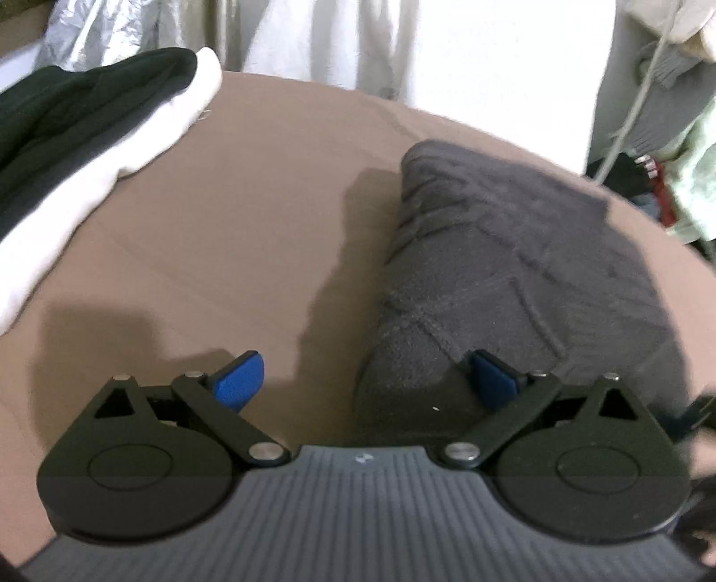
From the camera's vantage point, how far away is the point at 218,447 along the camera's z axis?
0.06m

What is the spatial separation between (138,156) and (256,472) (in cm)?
32.0

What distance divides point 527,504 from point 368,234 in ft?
0.77

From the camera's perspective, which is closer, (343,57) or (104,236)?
(104,236)

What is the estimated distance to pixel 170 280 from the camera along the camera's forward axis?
0.653 feet

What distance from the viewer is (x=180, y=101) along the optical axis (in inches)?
10.98

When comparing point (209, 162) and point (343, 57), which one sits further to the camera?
point (343, 57)

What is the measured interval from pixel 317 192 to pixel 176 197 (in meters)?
0.13

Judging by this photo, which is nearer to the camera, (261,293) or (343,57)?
(261,293)

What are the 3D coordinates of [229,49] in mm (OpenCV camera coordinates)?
(-465, -855, 887)

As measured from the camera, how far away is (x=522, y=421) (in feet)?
0.24

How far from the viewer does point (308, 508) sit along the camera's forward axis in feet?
0.16

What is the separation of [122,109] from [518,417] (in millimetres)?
348

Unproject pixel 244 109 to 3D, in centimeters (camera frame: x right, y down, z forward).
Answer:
(-15.7, -24.3, 38.2)

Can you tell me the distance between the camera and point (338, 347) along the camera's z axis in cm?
19.4

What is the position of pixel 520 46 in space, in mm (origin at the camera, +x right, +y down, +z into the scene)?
(340, -517, 502)

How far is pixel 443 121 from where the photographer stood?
0.47m

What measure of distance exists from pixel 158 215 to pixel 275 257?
0.377ft

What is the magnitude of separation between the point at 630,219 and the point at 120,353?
0.68 meters

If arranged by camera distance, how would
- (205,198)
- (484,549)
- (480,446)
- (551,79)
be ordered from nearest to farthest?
(484,549) → (480,446) → (205,198) → (551,79)

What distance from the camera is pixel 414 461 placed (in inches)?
2.39

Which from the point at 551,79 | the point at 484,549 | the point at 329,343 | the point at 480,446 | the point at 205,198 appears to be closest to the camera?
the point at 484,549

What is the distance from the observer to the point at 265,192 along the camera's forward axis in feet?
0.90
